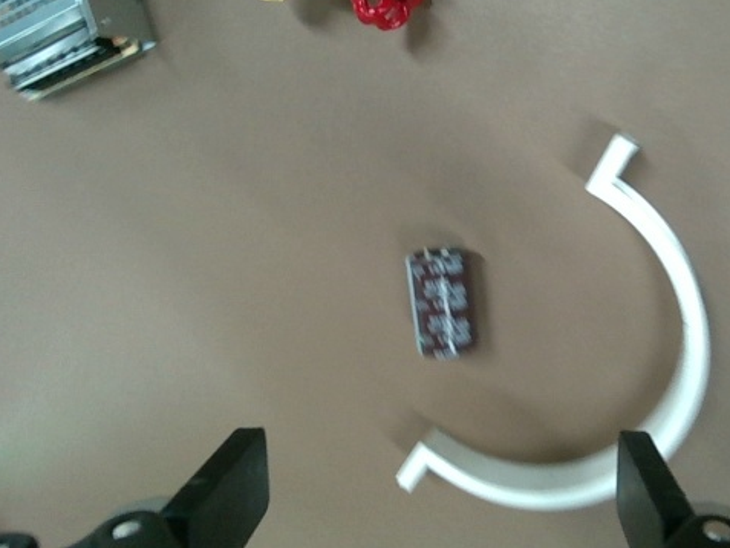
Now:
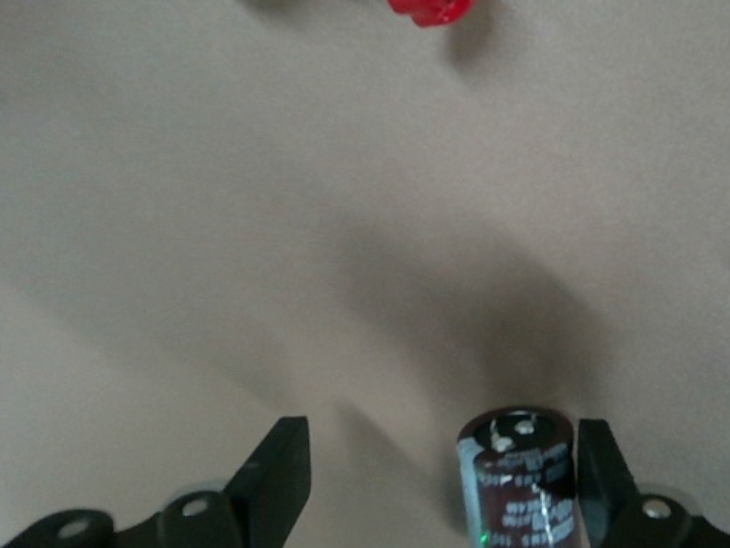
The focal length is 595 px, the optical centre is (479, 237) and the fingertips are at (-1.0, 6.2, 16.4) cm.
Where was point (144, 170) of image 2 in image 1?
[250, 114]
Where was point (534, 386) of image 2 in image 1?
[451, 230]
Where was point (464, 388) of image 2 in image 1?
[414, 232]
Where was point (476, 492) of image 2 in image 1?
[412, 280]
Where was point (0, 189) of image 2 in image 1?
[177, 127]
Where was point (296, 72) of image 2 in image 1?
[328, 58]
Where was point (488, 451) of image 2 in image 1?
[420, 259]
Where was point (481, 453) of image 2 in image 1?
[415, 260]
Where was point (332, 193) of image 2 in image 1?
[347, 125]
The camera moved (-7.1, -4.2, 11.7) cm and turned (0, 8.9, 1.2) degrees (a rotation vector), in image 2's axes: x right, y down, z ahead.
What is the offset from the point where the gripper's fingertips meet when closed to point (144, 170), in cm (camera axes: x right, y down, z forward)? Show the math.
Match in image 1: (250, 114)
Lens distortion: small
With the camera's turn undone = (250, 114) rotated by (0, -8.9, -1.2) degrees = (133, 111)
Disparity in y = 111 - 170 = -59 px
Pixels from centre = 111 - 237 = -126 px
Depth = (focal length * move down - pixels from centre * move ahead) / disparity = (595 * (-4.2) - (-126) * 11.7) / (-59) = (-2499 - (-1474.2)) / (-59) = -1024.8 / (-59) = 17.4 cm
Right of the camera = (x - centre x) * depth / focal length = (144 - 479) * 17.4 / 595 = -9.8 cm
Down from the camera = (y - centre y) * depth / focal length = (170 - 237) * 17.4 / 595 = -2.0 cm
From the fingertips = (right, down, depth) - fingertips = (-9.8, -2.0, 17.4) - (-1.0, 6.2, 16.4) = (-8.8, -8.2, 1.0) cm
Would closing now pinch that exact spot? no
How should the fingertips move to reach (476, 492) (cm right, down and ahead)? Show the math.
Match in image 1: (412, 280)
Lens distortion: small
With the camera's turn undone = (412, 280) rotated by (0, -8.9, -1.2) degrees = (317, 284)
Disparity in y = 284 - 492 = -208 px
Pixels from centre = 284 - 237 = 47 px
Depth = (focal length * move down - pixels from centre * move ahead) / disparity = (595 * (-4.2) - 47 * 11.7) / (-208) = (-2499 - 549.9) / (-208) = -3048.9 / (-208) = 14.7 cm
Right of the camera = (x - centre x) * depth / focal length = (476 - 479) * 14.7 / 595 = -0.1 cm
Down from the camera = (y - centre y) * depth / focal length = (492 - 237) * 14.7 / 595 = 6.3 cm
From the fingertips = (right, down, depth) - fingertips = (-0.1, 6.3, 14.7) - (-1.0, 6.2, 16.4) = (0.9, 0.1, -1.7) cm
Would closing now pinch that exact spot? yes
